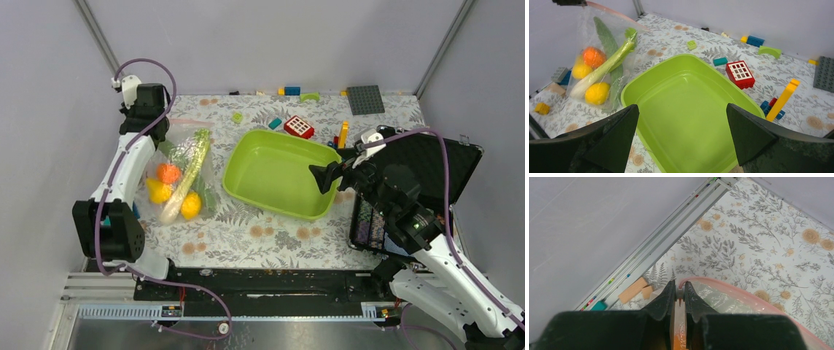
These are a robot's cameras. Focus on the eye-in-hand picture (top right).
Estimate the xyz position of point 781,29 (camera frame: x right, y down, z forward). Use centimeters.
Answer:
(35.7, -21.4, 55.5)

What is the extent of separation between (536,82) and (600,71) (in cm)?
39.1

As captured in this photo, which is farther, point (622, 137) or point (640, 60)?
point (640, 60)

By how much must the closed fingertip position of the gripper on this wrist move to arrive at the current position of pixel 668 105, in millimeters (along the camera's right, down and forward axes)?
(-45, 37, 354)

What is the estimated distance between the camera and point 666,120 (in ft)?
1.552

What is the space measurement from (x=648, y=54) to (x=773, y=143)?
2.124ft

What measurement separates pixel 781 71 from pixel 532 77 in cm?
97.2

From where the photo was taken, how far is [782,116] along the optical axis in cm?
42.6

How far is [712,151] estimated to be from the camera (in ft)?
1.336

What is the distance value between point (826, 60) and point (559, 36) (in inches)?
40.50

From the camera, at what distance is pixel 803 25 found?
509 mm

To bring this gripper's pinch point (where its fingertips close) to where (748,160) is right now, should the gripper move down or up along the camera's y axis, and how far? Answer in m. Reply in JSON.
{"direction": "down", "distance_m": 0.029}

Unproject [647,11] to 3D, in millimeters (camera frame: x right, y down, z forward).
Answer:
(-207, -448, 902)

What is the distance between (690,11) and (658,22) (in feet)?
0.619

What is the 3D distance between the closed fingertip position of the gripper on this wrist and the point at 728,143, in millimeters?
320

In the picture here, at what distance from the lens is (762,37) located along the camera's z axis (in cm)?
62.2

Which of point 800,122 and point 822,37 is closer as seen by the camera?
point 800,122

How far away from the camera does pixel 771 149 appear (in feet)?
0.244

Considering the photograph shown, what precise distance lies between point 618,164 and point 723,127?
37.8cm

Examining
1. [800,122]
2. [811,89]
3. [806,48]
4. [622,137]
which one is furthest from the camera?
[806,48]

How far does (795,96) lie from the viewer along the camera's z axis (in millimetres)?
481

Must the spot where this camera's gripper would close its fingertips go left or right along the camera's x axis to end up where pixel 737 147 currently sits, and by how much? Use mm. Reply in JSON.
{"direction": "right", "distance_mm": 44}

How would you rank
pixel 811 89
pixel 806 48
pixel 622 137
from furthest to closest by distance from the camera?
pixel 806 48
pixel 811 89
pixel 622 137

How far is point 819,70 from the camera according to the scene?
0.507 m

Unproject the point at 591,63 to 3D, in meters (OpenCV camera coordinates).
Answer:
(-0.301, -0.083, 0.510)

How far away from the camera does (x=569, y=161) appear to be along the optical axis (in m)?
0.061

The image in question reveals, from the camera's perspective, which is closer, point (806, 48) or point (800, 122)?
point (800, 122)
